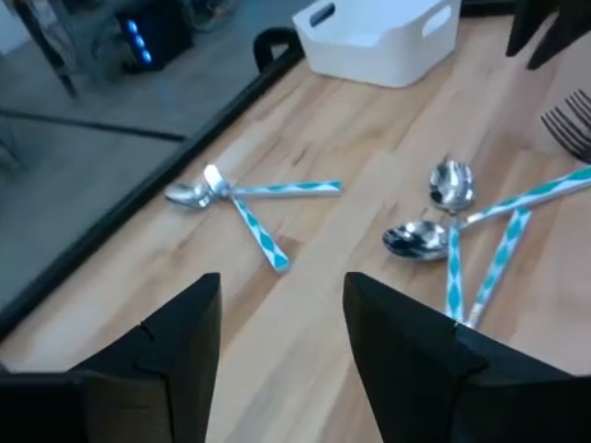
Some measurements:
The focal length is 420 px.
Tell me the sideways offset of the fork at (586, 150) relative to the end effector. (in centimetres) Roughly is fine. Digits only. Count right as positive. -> +29
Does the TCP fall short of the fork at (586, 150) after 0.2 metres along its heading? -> Yes
